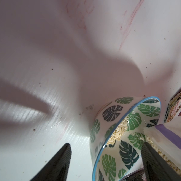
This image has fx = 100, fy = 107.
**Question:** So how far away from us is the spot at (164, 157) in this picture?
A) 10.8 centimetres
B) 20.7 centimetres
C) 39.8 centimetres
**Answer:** A)

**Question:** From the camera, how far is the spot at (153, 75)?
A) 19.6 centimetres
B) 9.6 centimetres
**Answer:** A)

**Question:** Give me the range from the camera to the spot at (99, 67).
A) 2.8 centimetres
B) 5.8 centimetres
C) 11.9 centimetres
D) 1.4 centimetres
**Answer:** C)

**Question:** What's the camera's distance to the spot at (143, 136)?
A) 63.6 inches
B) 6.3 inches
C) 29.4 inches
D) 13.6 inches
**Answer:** B)

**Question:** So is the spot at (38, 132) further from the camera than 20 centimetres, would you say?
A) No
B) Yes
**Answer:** A)

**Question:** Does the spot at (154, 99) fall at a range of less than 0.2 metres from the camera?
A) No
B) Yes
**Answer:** B)

